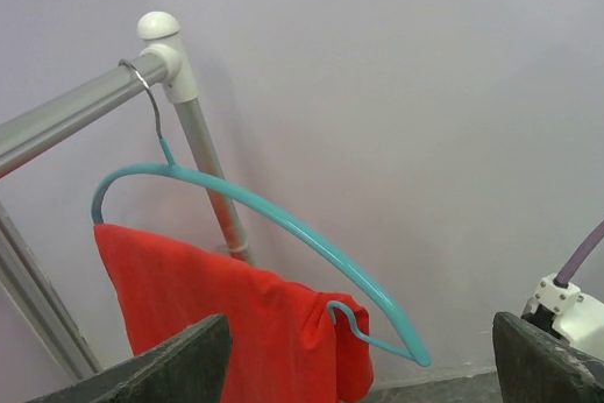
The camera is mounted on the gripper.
Does the TCP fall short of the rack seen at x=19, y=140 after 0.055 meters along its heading? Write 1 for yes and 0 for no.
1
Forward gap along the gripper's axis between gripper tips and the red cloth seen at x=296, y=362?
approximately 0.081 meters
Is the rack to the gripper's left or to its right?
left
Does reaching the red cloth mean moving the hand left or right?
left
